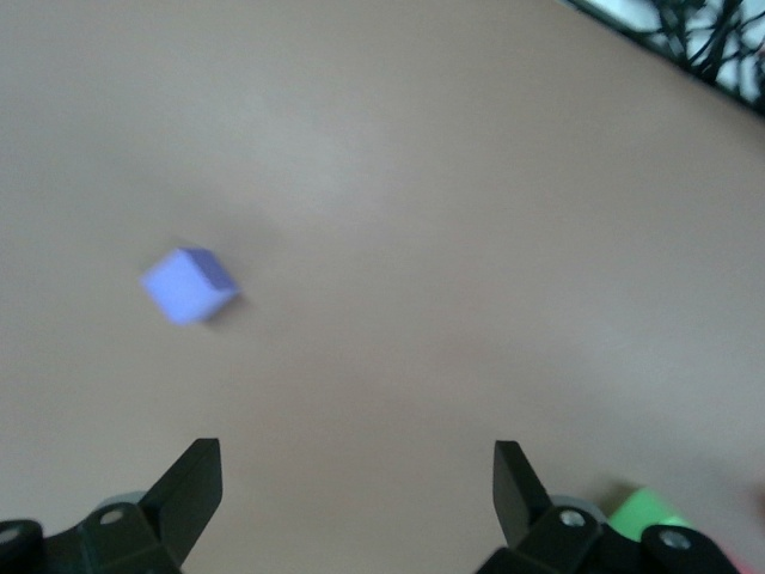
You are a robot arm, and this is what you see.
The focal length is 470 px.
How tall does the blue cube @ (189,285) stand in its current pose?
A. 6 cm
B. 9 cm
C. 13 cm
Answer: A.
